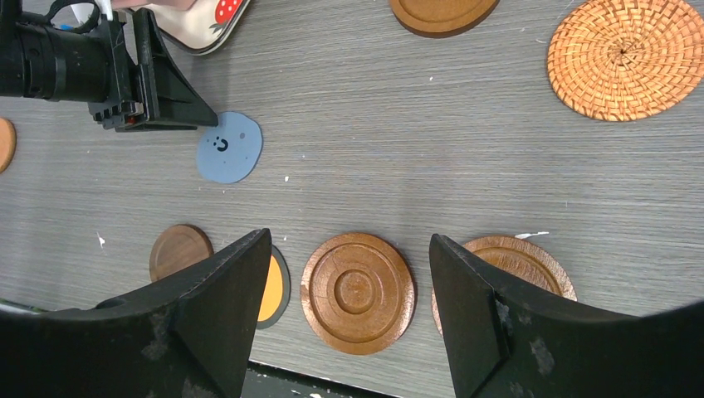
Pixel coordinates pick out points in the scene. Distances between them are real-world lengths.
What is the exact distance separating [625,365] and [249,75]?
16.65 inches

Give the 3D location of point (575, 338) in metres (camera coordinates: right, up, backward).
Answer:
(0.032, -0.020, -0.052)

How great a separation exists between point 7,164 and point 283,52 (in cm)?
48.4

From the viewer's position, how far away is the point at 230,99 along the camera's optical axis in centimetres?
41.0

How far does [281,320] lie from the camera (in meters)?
0.360

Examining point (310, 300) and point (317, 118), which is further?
point (317, 118)

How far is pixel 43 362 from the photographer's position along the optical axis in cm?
4.7

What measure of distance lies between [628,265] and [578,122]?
117mm

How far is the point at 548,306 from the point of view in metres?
0.074

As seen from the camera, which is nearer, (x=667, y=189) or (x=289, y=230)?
(x=667, y=189)

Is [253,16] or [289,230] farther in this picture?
[253,16]

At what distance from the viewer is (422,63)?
337 mm

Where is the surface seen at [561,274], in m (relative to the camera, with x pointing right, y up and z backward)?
(0.158, -0.057, -0.271)

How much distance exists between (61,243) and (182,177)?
222mm

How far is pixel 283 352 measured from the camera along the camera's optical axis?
35.6 centimetres

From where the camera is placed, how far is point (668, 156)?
26.5cm

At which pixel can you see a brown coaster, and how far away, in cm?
(357, 291), 33.2 cm

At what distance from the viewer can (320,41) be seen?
37.8cm
